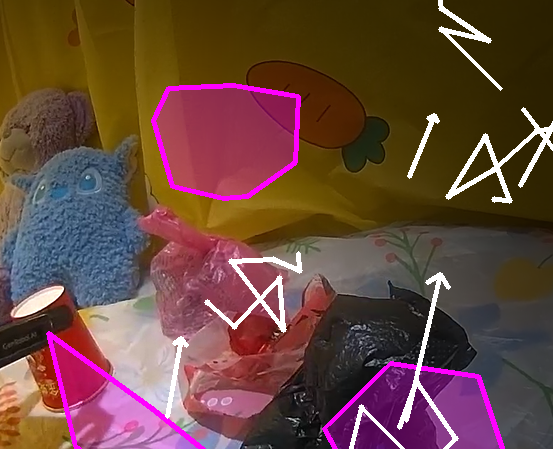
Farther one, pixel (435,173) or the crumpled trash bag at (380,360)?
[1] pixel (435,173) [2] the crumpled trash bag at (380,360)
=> 1
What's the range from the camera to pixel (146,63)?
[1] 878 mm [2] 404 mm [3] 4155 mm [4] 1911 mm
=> 2
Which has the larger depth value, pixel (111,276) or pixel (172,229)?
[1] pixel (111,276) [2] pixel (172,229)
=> 1
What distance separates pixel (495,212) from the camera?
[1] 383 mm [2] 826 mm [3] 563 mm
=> 1
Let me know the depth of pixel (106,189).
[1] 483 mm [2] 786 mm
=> 1
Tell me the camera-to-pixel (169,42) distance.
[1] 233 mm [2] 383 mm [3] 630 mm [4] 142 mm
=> 2
